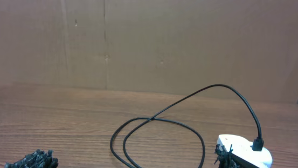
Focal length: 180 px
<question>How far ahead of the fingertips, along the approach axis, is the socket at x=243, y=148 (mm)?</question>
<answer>159</answer>
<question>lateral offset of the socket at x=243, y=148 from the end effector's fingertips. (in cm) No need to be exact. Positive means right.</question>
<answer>+18</answer>
